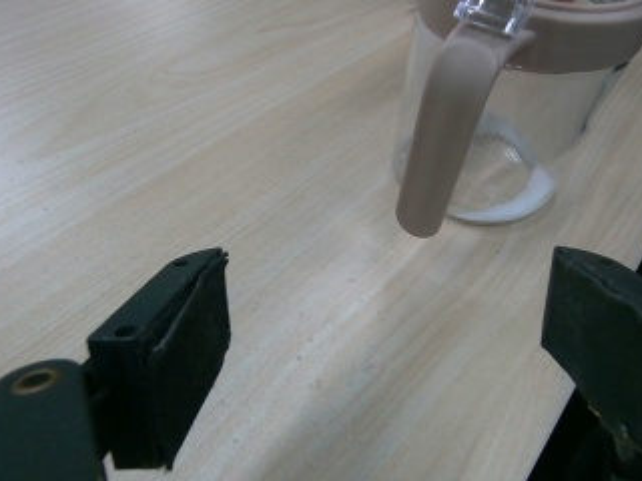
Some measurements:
- further back: the surface at (137, 445) or the surface at (422, 219): surface at (422, 219)
- which nearer the surface at (534, 269) vs the surface at (27, 133): surface at (534, 269)
- the surface at (496, 461) observed depth (mm): 132
- farthest of the surface at (99, 401) and the surface at (440, 69): surface at (440, 69)
- the surface at (496, 461) / the surface at (137, 445) distance (mm): 112
- the surface at (422, 219) → the surface at (99, 401) length (mm): 113
